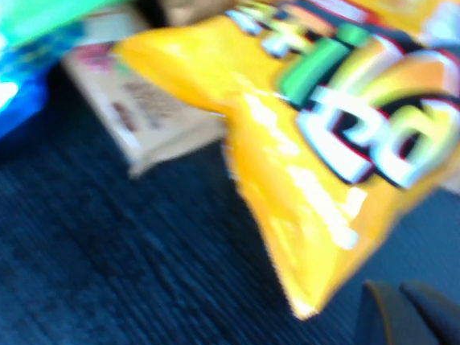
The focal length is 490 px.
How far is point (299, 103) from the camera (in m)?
0.227
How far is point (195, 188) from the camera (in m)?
0.285
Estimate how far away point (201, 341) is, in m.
0.268
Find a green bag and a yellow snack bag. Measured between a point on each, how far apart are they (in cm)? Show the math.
Green bag: pixel (31, 8), depth ≈ 23.9 cm
Yellow snack bag: pixel (341, 110), depth ≈ 22.4 cm
Difference across the image ≈ 15.5 cm
Depth difference = 23.9 − 22.4 = 1.5 cm
Straight-line distance = √(difference across the image² + depth difference²) = √(15.5² + 1.5²) = 15.6 cm
